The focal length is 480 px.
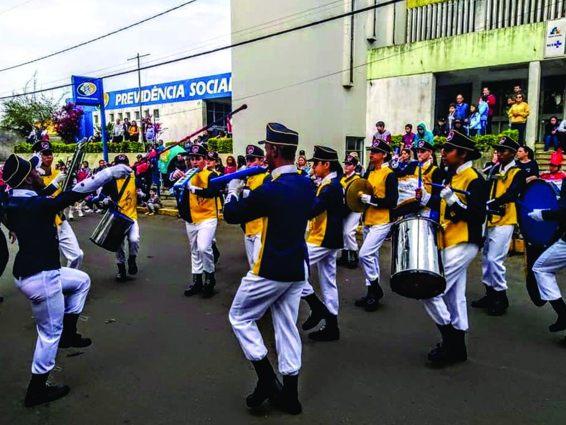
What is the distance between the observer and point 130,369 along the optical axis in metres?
4.26

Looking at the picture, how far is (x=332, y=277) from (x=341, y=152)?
13869 millimetres

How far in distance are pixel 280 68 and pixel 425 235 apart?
14.4 meters

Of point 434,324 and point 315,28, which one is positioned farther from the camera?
point 315,28

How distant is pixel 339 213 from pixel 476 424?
7.83 feet

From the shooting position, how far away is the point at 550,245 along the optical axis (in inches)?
198

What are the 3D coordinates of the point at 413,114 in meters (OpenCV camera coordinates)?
(4.80, -3.61, 17.60)

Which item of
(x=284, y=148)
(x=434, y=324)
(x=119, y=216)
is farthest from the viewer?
(x=119, y=216)

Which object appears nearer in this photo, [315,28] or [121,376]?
[121,376]

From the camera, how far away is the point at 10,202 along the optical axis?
3753mm

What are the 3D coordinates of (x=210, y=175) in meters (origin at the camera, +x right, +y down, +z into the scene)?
(-1.00, -0.51, 6.63)

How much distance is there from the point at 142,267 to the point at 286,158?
535 cm

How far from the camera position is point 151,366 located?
4309 millimetres

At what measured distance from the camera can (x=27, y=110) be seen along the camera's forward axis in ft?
110

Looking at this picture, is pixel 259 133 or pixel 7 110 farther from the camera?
pixel 7 110

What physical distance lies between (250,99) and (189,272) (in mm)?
11810

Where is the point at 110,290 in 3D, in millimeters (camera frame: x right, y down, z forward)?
(-2453, 1107, 6850)

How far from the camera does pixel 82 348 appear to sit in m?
4.72

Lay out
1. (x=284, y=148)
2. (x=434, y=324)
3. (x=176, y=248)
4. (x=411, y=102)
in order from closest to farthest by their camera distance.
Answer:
(x=284, y=148) < (x=434, y=324) < (x=176, y=248) < (x=411, y=102)

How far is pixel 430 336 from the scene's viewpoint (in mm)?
4888

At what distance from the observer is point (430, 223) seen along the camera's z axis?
14.1 ft

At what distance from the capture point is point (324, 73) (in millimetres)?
17369

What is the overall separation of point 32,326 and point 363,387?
3.81m
